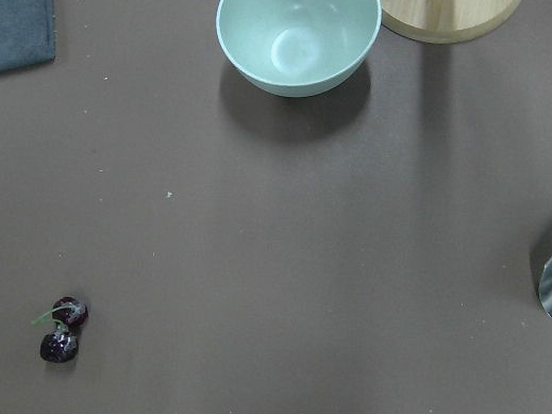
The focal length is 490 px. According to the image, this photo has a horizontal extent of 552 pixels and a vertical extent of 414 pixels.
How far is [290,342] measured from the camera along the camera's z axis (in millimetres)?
380

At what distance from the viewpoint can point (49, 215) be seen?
43.1 centimetres

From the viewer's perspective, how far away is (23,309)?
41.0cm

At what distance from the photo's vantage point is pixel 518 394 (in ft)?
1.160

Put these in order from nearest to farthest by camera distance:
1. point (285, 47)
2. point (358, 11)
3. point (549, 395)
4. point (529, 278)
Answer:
1. point (549, 395)
2. point (529, 278)
3. point (358, 11)
4. point (285, 47)

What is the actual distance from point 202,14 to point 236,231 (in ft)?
0.724

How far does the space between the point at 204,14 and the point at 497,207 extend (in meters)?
0.317

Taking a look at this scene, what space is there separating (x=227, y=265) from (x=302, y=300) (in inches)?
2.64

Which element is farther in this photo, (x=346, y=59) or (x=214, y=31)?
(x=214, y=31)

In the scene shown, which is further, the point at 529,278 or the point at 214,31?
the point at 214,31

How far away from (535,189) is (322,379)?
0.222 m

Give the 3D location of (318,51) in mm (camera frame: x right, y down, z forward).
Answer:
(38, -139, 436)

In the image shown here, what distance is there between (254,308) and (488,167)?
21.9 cm

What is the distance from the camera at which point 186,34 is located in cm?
46.8

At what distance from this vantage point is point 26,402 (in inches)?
15.29

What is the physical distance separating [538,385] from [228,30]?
358 mm

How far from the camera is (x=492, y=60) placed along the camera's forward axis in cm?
42.6

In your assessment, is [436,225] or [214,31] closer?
[436,225]

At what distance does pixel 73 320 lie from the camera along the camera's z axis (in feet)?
1.277

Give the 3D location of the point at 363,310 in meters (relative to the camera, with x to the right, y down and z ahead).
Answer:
(0.067, 0.079, 0.380)

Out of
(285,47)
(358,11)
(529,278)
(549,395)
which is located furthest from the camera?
(285,47)

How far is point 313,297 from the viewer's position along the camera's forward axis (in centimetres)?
38.7

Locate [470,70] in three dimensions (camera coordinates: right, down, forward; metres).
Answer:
(0.168, -0.118, 0.425)
